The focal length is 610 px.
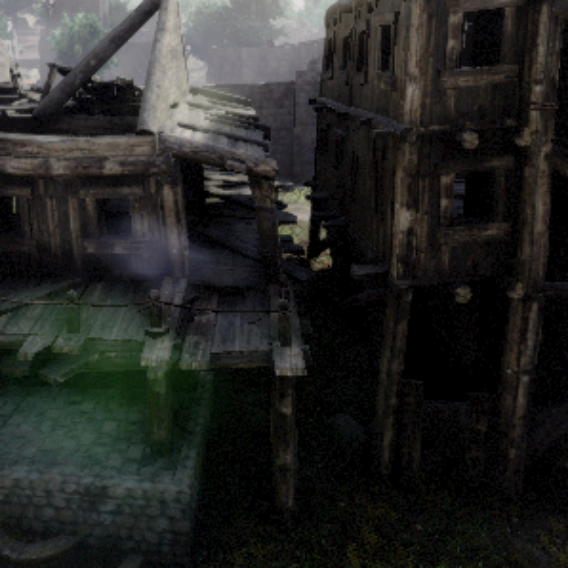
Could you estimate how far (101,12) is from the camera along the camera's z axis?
52.4m

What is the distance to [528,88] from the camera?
11055 millimetres

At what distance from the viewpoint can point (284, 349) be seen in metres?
10.9

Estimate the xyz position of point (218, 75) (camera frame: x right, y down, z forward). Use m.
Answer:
(-5.51, -17.75, 49.34)

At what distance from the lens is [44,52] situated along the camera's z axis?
170 ft

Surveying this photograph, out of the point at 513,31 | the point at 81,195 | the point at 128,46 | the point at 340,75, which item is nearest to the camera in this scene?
the point at 513,31

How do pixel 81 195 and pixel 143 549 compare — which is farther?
pixel 81 195

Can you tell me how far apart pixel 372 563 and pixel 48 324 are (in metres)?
6.68

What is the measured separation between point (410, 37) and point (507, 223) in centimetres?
382

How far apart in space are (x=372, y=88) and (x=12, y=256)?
8.60 metres

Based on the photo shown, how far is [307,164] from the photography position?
3347 cm

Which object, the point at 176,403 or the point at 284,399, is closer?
the point at 284,399

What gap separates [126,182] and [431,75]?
6.17 meters

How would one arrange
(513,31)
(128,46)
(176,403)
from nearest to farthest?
(513,31), (176,403), (128,46)

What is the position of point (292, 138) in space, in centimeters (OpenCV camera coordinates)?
(42, -810, 3308)

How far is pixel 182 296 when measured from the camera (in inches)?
480

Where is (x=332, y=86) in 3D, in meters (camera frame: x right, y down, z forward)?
(1.43, -5.91, 17.82)

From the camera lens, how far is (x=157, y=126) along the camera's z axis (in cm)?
1192

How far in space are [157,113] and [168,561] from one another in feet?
26.8

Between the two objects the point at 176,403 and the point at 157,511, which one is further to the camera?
the point at 176,403

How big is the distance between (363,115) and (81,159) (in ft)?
20.6

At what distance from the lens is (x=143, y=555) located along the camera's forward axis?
36.8 ft

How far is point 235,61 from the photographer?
49453mm
